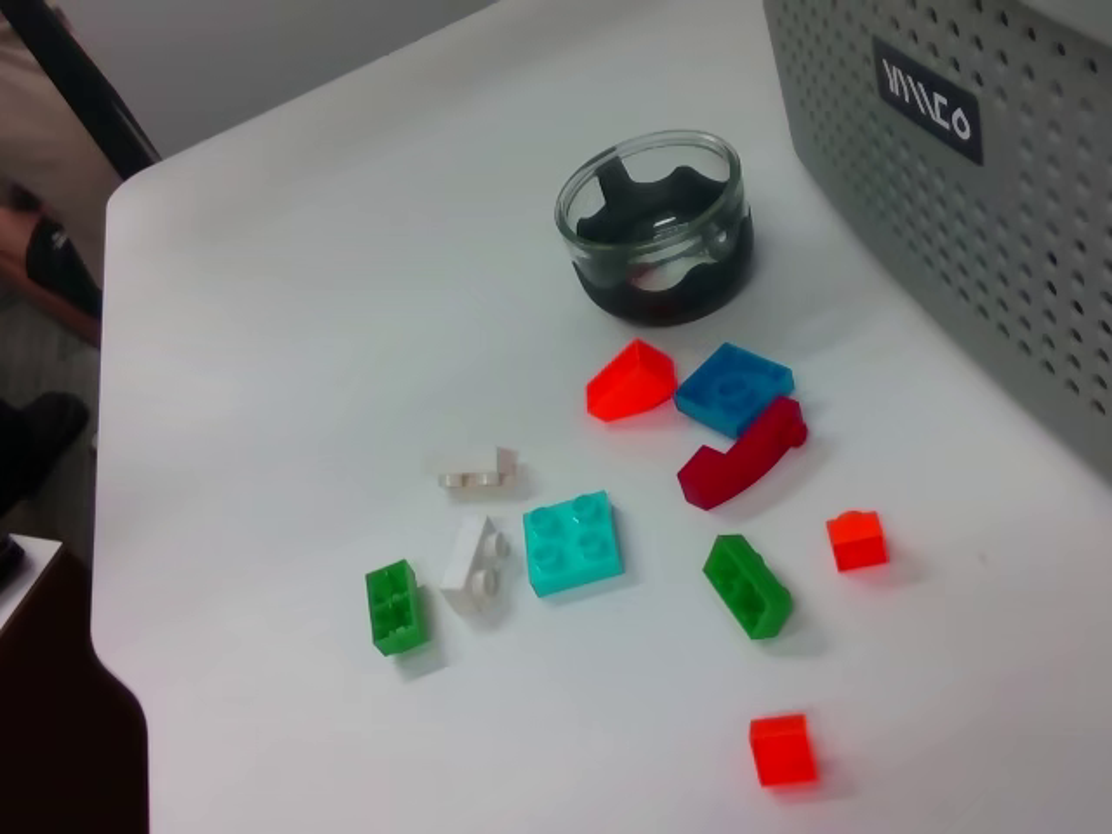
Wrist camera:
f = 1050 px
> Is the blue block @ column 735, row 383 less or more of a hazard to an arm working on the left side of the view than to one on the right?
less
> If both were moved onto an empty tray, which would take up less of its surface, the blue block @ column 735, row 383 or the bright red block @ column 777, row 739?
the bright red block
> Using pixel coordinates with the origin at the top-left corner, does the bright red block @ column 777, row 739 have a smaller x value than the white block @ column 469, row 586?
no
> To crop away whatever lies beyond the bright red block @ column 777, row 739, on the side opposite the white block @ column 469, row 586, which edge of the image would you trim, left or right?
right
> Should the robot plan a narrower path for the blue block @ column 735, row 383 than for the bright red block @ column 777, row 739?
no
